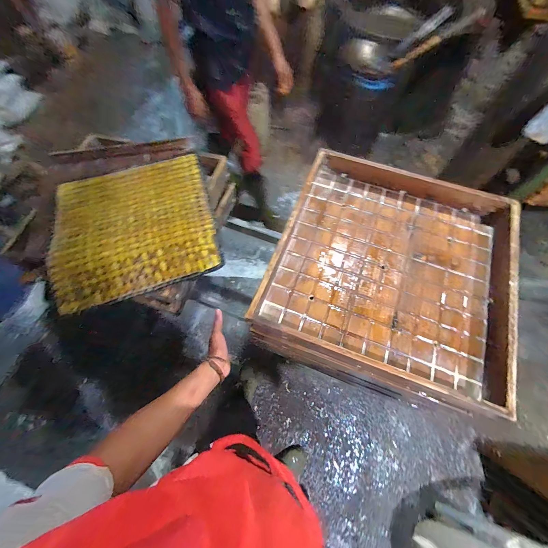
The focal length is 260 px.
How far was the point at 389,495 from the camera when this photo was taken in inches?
47.72

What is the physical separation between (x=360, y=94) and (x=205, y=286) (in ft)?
6.00

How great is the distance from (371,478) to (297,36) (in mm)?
2522

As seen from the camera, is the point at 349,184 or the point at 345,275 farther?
the point at 349,184

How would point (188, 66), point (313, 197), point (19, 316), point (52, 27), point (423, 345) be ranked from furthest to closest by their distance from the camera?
point (52, 27) > point (188, 66) > point (19, 316) > point (313, 197) > point (423, 345)

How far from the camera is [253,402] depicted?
4.406 feet

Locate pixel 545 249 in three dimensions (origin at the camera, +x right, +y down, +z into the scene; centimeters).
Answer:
(186.0, -17.0, 180.1)

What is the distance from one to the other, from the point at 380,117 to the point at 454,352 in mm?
2006

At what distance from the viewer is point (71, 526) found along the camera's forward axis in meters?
0.20

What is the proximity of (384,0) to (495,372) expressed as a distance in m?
2.54

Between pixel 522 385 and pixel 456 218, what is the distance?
5.411 ft

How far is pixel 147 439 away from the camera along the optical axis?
1.357 ft

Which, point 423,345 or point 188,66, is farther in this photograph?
point 188,66

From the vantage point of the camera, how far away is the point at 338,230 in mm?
755

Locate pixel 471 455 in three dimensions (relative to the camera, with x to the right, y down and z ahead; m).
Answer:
(0.957, 0.879, 1.277)

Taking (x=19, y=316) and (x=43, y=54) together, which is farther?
(x=43, y=54)

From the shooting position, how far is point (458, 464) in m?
1.26

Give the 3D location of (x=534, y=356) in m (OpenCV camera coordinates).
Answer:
(1.652, 0.520, 1.664)

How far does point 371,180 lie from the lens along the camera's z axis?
828 mm

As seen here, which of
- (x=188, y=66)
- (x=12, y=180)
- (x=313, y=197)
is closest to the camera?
(x=313, y=197)

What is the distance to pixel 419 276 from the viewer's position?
69.3cm

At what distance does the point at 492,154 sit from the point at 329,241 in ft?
3.69

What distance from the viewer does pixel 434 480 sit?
1.24m
